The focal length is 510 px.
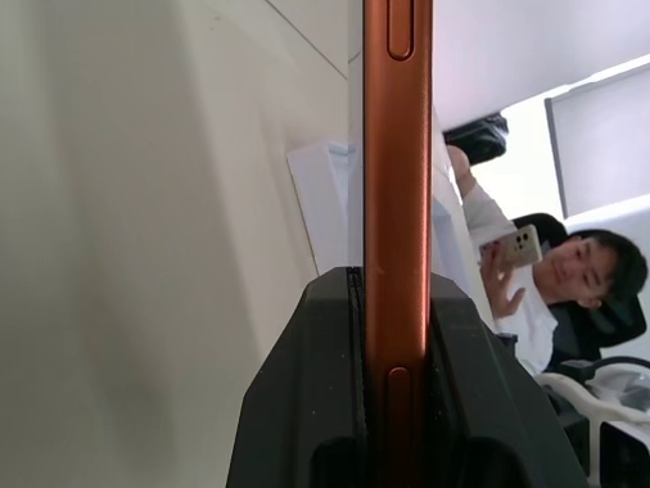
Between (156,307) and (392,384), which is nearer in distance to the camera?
(392,384)

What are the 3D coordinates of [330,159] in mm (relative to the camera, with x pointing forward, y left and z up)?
(250, -3, 41)

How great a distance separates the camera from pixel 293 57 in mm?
287

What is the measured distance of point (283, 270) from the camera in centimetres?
20.7

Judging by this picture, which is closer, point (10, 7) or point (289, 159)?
point (10, 7)

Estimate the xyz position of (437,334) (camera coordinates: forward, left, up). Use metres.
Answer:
(0.073, -0.016, -0.013)

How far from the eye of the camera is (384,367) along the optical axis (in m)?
0.070

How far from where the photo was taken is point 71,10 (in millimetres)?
136

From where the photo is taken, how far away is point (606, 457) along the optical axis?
257 millimetres

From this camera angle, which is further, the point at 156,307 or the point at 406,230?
the point at 156,307

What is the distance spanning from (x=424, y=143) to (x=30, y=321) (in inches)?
3.32

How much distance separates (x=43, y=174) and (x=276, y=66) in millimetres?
171

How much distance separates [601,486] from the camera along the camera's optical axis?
26.2 centimetres

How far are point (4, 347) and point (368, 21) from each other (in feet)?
0.285

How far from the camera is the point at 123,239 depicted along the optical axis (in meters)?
0.130

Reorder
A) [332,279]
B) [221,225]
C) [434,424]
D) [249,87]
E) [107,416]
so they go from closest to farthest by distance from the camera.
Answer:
[434,424], [332,279], [107,416], [221,225], [249,87]

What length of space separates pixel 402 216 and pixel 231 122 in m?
0.147

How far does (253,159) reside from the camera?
0.211 m

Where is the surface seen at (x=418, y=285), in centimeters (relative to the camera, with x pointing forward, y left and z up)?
(6.9, -1.3, -0.6)

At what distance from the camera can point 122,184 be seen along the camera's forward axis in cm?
13.5

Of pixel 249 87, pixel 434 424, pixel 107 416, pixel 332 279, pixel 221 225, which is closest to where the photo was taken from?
pixel 434 424

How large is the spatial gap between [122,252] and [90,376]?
0.106 ft
